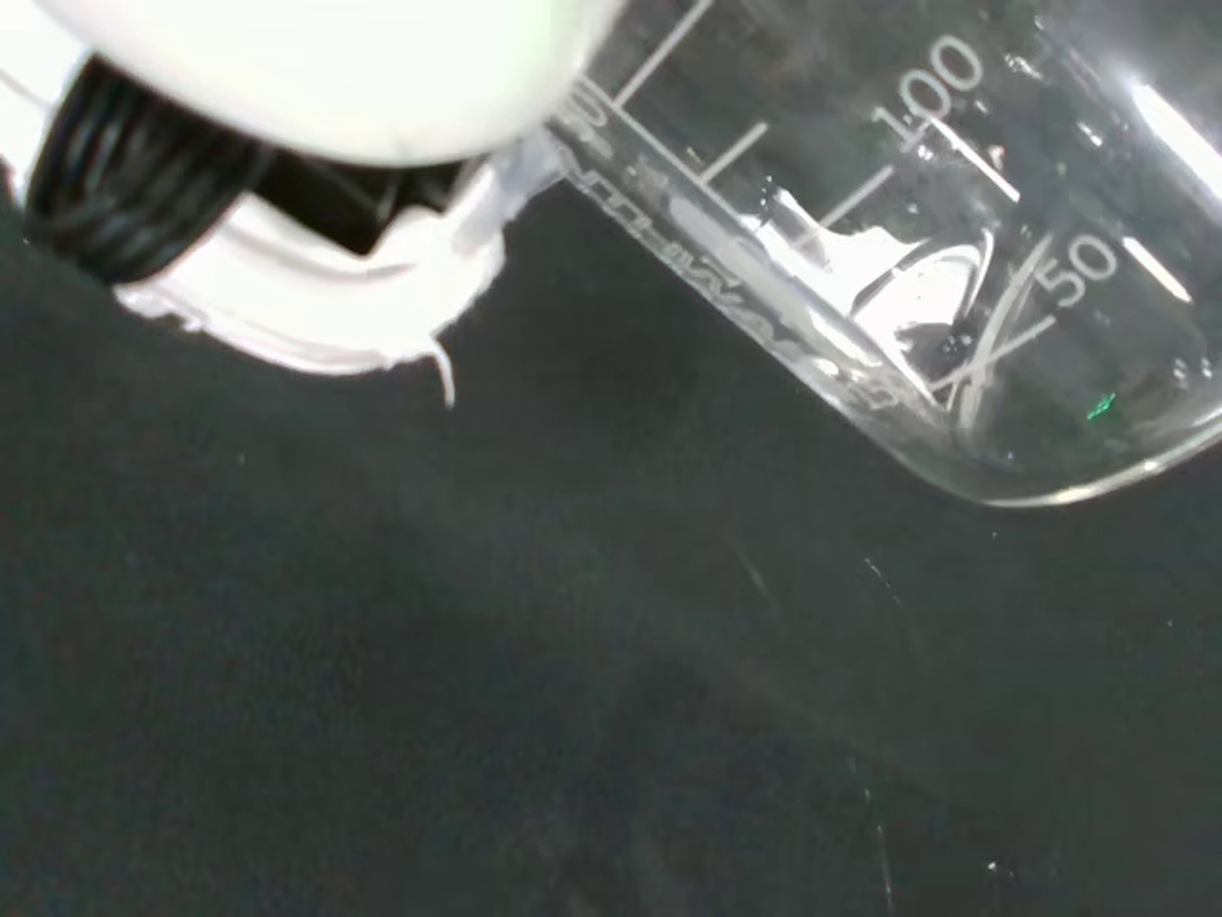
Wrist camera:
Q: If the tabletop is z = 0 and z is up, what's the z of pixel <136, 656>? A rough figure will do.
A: about 0 centimetres
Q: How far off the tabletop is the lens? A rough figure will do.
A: about 22 centimetres
